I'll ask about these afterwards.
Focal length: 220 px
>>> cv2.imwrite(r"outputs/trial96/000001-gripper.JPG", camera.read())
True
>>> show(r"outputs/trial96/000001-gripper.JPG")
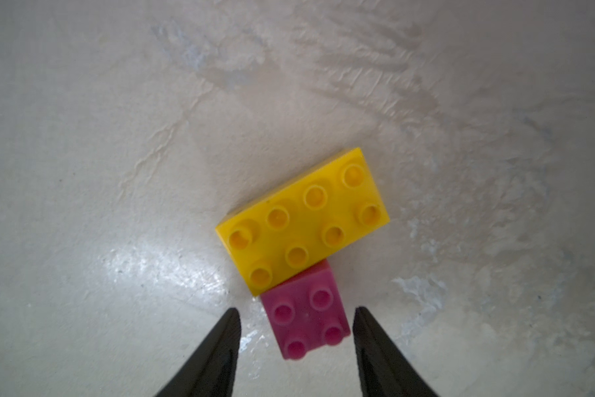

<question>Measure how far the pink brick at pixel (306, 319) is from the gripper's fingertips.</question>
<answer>0.4 cm.</answer>
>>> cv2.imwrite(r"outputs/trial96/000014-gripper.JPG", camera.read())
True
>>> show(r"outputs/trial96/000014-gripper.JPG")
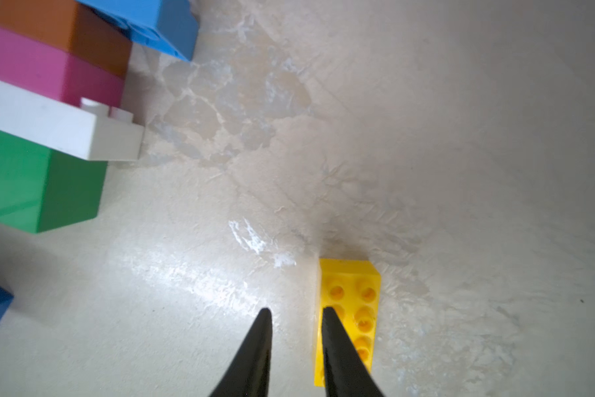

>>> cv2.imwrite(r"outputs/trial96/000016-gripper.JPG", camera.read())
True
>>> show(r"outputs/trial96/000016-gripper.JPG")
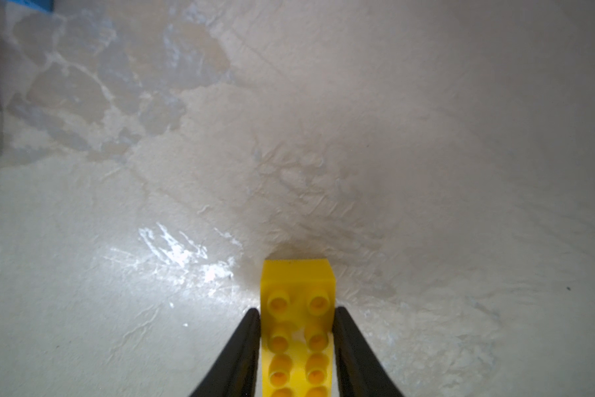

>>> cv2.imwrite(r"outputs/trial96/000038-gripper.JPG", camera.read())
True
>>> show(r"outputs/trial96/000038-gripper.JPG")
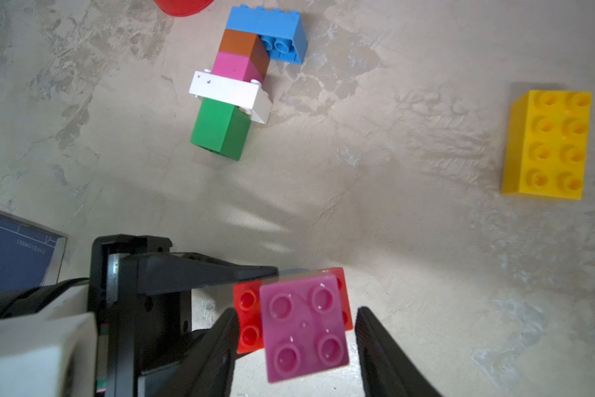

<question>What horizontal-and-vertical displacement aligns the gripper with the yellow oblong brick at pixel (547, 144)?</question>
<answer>Right 15.9 cm; up 5.2 cm.</answer>
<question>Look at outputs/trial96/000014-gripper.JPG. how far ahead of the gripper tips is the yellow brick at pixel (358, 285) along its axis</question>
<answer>2.4 cm.</answer>
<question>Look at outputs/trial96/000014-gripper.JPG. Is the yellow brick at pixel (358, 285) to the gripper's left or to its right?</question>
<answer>Right.</answer>
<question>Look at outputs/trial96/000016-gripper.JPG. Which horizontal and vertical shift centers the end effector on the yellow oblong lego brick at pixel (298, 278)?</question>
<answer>Left 0.0 cm; up 1.9 cm.</answer>
